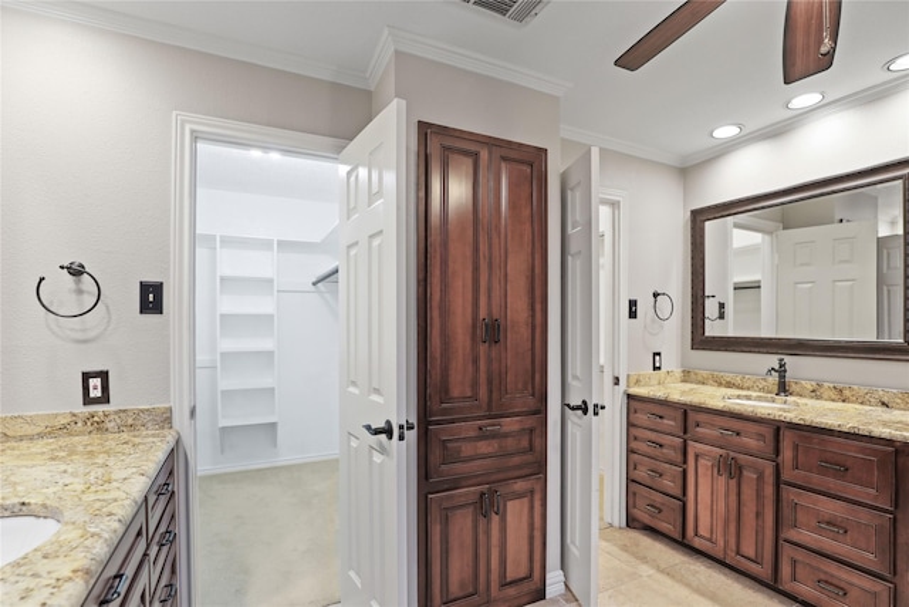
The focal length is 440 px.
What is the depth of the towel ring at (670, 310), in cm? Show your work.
Endpoints: (663, 291), (663, 322)
Physical span: about 21.5 cm
Span in the image = 322 - 291 = 31 px
Depth = focal length * physical span / span in the image = 440 * 21.5 / 31 = 305.2 cm
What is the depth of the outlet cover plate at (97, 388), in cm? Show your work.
Endpoints: (95, 370), (95, 405)
Physical span: about 13.6 cm
Span in the image = 405 - 370 = 35 px
Depth = focal length * physical span / span in the image = 440 * 13.6 / 35 = 171.0 cm
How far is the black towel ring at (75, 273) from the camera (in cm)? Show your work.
Endpoints: (34, 290), (101, 290)
Physical span: about 25.5 cm
Span in the image = 101 - 34 = 67 px
Depth = focal length * physical span / span in the image = 440 * 25.5 / 67 = 167.5 cm
